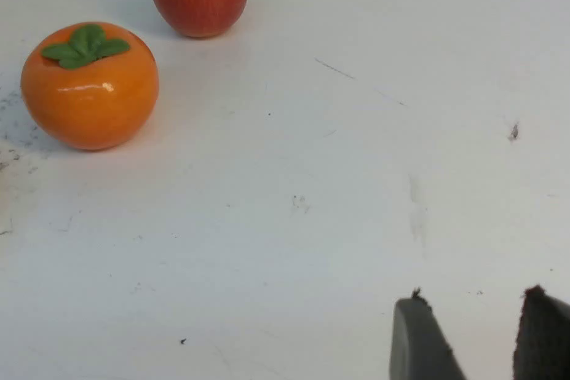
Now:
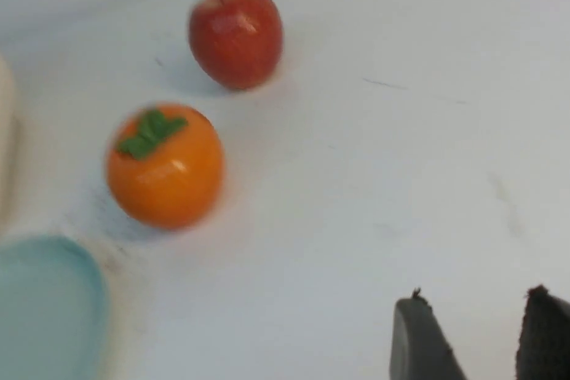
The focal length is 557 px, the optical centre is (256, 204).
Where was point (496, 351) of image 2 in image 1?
[377, 342]
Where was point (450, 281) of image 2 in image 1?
[349, 269]
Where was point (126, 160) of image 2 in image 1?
[50, 66]
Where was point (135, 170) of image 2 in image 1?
[58, 77]
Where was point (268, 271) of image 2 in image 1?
[172, 217]
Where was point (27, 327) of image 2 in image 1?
out of view
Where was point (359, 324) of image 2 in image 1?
[251, 289]
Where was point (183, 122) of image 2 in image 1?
[124, 46]
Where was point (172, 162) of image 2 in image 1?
[101, 81]
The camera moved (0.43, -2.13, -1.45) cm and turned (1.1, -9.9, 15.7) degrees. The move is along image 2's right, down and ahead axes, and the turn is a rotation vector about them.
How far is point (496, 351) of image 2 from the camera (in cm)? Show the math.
In image 1: (377, 342)
Lens distortion: small
Without the rotation = (377, 342) rotated by (-1.1, 9.9, -15.7) degrees = (520, 308)
Parallax in y = 308 − 351 = -43 px
Pixels from centre = 308 − 204 = 104 px
Depth = (focal length × move down − pixels from centre × move ahead) ÷ parallax = (557 × (-2.13) − 104 × (-1.45)) ÷ (-43) = (-1186.41 − (-150.8)) ÷ (-43) = -1035.61 ÷ (-43) = 24.1 cm
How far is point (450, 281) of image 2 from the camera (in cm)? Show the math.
In image 1: (349, 269)
Lens distortion: small
Without the rotation = (349, 269) rotated by (-1.1, 9.9, -15.7) degrees = (468, 241)
Parallax in y = 241 − 281 = -40 px
Pixels from centre = 241 − 204 = 37 px
Depth = (focal length × move down − pixels from centre × move ahead) ÷ parallax = (557 × (-2.13) − 37 × (-1.45)) ÷ (-40) = (-1186.41 − (-53.65)) ÷ (-40) = -1132.76 ÷ (-40) = 28.3 cm
